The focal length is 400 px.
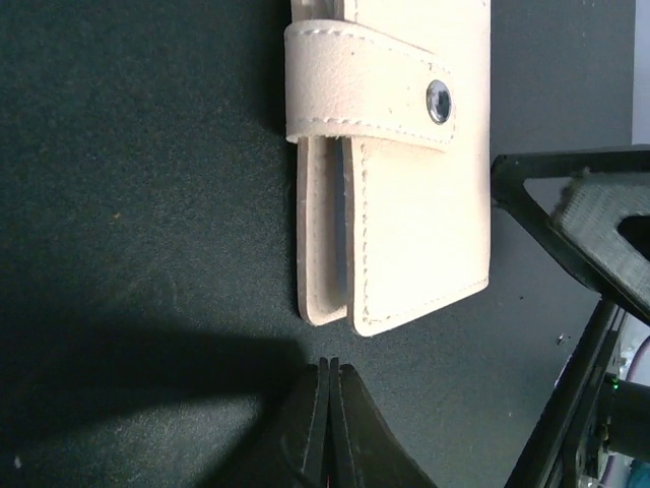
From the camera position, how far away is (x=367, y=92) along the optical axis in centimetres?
7.7

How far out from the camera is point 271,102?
0.280 ft

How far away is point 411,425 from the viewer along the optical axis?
13.5 centimetres

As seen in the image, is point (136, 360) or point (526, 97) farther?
point (526, 97)

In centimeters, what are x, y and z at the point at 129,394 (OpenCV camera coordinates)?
(-3.3, 2.5, 6.7)

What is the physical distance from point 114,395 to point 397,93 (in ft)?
0.252

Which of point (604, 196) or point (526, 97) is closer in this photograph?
point (604, 196)

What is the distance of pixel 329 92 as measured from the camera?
0.075m

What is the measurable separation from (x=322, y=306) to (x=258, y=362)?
19 mm

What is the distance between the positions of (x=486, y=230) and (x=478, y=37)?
2.32 inches

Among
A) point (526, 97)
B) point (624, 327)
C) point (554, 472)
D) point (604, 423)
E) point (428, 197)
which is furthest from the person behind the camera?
point (624, 327)

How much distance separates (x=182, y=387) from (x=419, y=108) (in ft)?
0.246

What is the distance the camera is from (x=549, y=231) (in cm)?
16.6

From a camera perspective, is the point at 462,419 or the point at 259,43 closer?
the point at 259,43

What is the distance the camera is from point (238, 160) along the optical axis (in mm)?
80

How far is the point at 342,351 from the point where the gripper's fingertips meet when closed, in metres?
0.013

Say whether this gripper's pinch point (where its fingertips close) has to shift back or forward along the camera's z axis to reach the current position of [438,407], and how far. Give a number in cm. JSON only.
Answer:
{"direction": "forward", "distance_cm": 5.2}

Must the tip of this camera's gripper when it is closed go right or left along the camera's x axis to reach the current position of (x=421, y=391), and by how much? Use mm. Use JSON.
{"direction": "right", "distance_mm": 33}

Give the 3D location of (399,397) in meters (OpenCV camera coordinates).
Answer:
(0.024, 0.048, 0.128)

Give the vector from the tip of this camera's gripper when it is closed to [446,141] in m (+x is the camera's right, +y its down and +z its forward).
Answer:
(0.029, -0.059, 0.001)

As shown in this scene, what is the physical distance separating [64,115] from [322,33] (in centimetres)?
4.5

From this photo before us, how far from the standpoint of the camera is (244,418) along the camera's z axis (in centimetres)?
8.5

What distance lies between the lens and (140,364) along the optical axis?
0.068 metres

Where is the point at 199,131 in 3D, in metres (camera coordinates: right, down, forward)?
(-0.023, -0.021, 0.074)

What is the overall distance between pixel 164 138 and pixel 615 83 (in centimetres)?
45.1

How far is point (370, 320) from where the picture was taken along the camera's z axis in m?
0.088

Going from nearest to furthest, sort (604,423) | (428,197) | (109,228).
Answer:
(109,228) < (428,197) < (604,423)
